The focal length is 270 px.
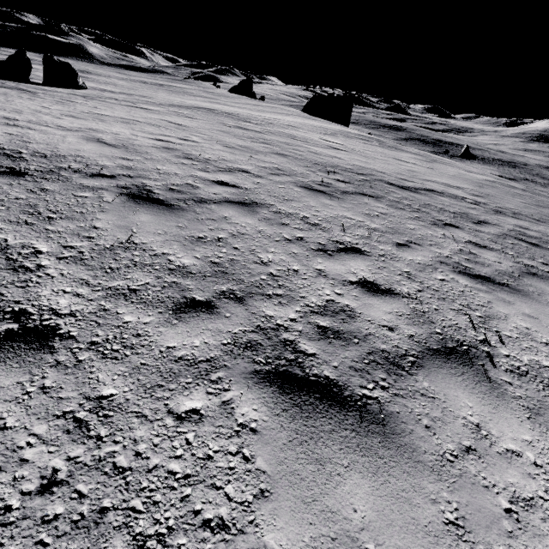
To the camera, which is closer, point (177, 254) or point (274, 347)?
point (274, 347)

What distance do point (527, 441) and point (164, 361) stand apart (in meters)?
2.96

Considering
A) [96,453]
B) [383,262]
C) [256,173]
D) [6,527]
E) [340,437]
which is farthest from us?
[256,173]

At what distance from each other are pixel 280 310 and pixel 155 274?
1438 mm

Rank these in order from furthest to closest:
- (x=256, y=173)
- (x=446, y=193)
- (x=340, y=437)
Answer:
(x=446, y=193) → (x=256, y=173) → (x=340, y=437)

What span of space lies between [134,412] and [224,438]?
2.04ft

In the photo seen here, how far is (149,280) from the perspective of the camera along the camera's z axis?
297 centimetres

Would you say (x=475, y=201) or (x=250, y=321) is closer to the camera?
(x=250, y=321)

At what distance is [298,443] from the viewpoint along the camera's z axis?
1.85 m

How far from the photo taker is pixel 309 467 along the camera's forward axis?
1.74 m

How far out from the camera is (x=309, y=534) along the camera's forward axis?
4.80 ft

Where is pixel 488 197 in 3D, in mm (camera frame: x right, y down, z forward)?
(9161, -3286, 11750)

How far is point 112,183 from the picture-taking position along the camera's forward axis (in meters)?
5.01

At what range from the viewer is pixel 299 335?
8.82ft

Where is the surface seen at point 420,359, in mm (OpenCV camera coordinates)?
(1450, 846, 2721)

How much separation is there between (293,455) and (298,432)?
155mm

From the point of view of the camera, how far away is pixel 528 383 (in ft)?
8.98

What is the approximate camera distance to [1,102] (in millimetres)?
9664

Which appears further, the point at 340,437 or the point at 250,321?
the point at 250,321

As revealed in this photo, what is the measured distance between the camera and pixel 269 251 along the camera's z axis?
3.96 meters

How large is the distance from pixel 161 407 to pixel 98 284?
1564 millimetres

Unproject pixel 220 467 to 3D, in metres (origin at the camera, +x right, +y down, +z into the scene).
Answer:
(-0.33, 1.15, 1.64)

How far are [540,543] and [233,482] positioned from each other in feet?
6.09
